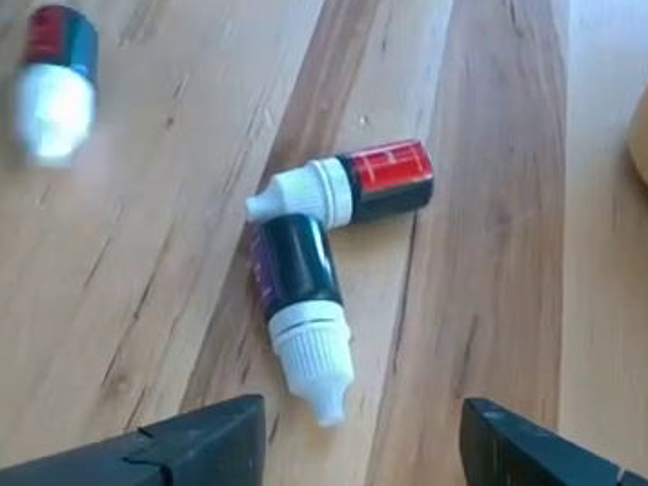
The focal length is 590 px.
**quick check: the white cap at (310, 330) left or right of the tool tip**
left

**would 1 centimetre of forward travel leave the gripper short of the white cap at (310, 330)
Return a boolean.**
true

**How much does the wrist need to advance for the fingertips to be even with the red-labelled bottle at (366, 184) (centimetres)?**
5.6

